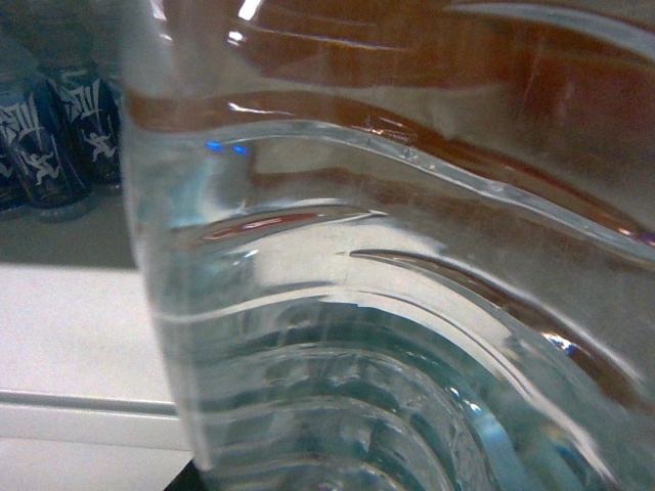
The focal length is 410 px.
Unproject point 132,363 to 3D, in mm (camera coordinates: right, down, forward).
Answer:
(-151, 81, 303)

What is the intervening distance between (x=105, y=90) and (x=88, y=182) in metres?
0.110

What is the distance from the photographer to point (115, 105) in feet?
1.453

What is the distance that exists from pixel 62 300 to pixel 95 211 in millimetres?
147

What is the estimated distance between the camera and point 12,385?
0.944ft

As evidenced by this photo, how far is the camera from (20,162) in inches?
16.11

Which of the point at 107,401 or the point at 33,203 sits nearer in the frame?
the point at 107,401

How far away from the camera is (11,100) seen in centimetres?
37.8

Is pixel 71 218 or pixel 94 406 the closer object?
pixel 94 406

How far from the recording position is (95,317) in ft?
1.114

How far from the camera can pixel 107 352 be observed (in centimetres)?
31.1

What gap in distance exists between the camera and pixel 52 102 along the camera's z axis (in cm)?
41.4

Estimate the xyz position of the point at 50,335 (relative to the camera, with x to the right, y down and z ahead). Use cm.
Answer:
(-22.8, 6.5, 32.5)

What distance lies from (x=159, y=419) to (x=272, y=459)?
0.237 m

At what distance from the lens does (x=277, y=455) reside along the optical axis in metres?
0.078

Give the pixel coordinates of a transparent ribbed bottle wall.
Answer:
(389, 308)

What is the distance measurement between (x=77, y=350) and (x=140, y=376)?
6.3 cm
